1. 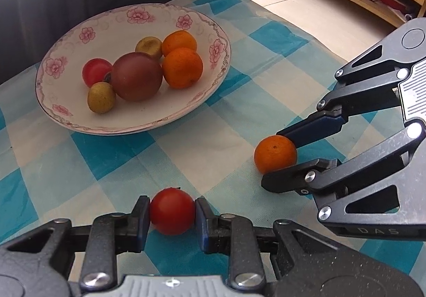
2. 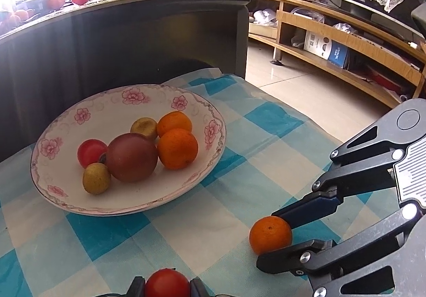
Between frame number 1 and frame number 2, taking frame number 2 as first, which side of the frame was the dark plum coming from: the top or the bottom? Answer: the bottom
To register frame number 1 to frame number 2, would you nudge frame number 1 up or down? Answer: down
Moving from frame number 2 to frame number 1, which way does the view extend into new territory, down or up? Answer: down
